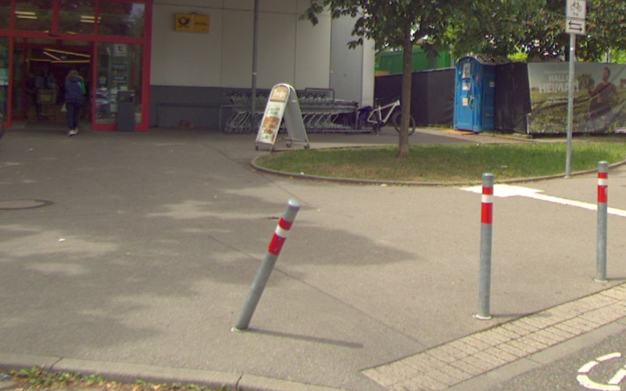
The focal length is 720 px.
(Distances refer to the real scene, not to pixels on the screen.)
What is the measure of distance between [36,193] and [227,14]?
13.6m

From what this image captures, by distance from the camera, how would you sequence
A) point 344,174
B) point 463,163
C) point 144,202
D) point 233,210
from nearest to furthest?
point 233,210 < point 144,202 < point 344,174 < point 463,163

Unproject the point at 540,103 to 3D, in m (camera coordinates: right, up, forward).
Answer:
(6.00, 2.32, 18.72)

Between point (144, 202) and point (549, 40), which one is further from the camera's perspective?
point (549, 40)

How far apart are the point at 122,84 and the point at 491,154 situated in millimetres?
10711

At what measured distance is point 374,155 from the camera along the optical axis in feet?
45.3

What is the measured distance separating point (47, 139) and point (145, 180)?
645cm

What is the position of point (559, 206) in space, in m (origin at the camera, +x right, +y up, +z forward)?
(3.05, -0.14, 8.91)

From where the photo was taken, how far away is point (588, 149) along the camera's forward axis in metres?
14.7

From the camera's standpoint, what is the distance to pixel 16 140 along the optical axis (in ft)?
52.7

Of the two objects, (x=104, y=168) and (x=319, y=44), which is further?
(x=319, y=44)

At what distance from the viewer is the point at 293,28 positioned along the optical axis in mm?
22971

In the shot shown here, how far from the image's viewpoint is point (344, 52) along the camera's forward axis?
23.6 metres

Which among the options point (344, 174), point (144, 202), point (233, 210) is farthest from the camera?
point (344, 174)

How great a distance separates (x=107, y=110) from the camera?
19797 mm

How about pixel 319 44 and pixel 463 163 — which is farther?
pixel 319 44

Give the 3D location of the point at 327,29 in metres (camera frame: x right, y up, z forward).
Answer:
(0.49, 5.21, 23.31)

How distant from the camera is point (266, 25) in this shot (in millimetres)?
22706

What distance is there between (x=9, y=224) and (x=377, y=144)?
9.66 meters

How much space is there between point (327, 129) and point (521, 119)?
5.26 metres

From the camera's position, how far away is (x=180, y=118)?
22074 millimetres

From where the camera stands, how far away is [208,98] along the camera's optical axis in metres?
22.4

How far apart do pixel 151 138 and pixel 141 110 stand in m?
3.18
